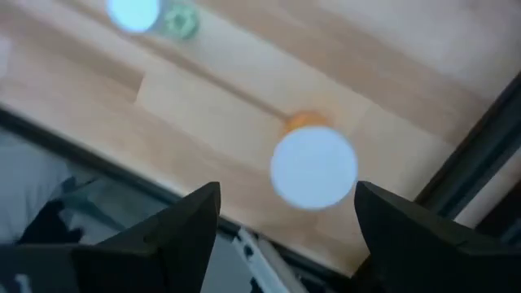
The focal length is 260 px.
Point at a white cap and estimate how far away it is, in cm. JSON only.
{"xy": [313, 159], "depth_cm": 13.5}
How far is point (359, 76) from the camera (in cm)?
18.1
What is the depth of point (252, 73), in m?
0.19
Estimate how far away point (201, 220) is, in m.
0.08
